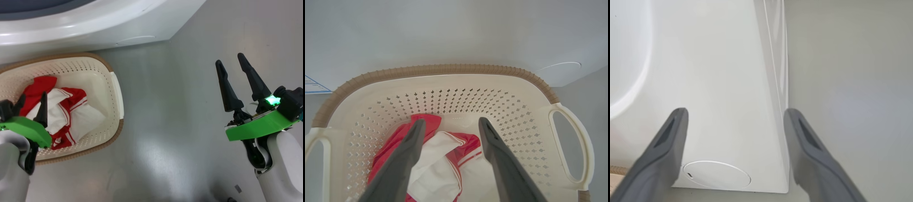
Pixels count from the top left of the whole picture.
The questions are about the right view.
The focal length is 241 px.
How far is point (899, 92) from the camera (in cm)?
47.2
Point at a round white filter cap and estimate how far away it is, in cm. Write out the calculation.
Location: (716, 175)
Edges: (685, 173), (750, 177)
Span in the image = sqrt((750 - 685)^2 + (177 - 173)^2) = 65 px
Real span: about 10.1 cm
Distance = focal length * real span / span in the image = 241 * 10.1 / 65 = 37.4 cm
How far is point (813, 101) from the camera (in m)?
0.511
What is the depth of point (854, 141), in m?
0.424
